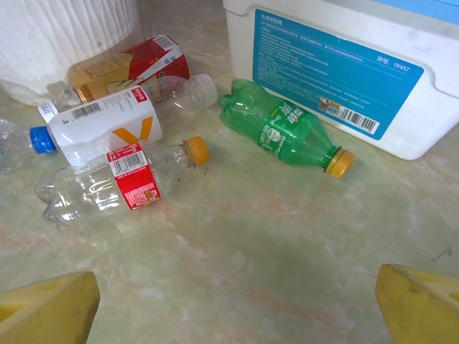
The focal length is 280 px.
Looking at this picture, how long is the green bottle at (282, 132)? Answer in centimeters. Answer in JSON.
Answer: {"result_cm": 15.8}
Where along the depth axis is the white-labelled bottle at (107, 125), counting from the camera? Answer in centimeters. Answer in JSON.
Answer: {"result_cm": 28.1}
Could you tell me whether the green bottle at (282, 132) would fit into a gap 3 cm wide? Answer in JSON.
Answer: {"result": false}
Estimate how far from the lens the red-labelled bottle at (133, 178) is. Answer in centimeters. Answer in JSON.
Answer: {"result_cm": 25.2}
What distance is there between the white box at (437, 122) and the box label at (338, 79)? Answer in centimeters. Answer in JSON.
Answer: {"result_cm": 10.5}
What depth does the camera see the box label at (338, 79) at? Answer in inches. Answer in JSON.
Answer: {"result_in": 11.9}
